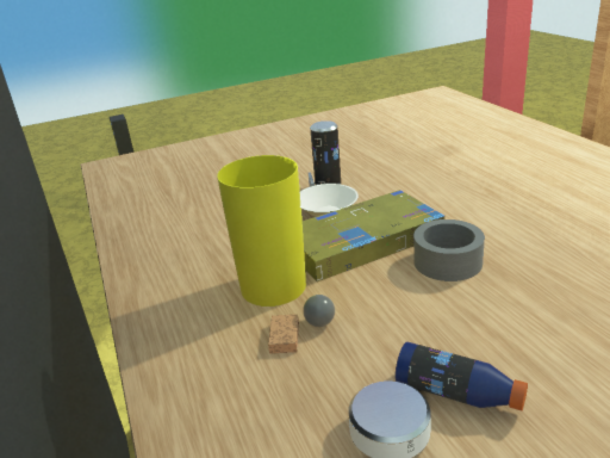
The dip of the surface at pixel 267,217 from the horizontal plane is 89 deg.
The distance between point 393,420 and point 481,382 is 10 cm.
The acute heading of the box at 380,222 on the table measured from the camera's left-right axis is 27 deg.
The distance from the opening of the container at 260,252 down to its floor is 19 cm.
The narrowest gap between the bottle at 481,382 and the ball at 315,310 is 12 cm.
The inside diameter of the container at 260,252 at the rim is 11 cm.
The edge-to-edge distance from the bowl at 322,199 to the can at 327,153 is 2 cm.
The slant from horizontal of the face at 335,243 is 0 deg.
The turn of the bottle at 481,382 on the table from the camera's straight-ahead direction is 59 deg.
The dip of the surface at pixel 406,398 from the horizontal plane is 0 deg.
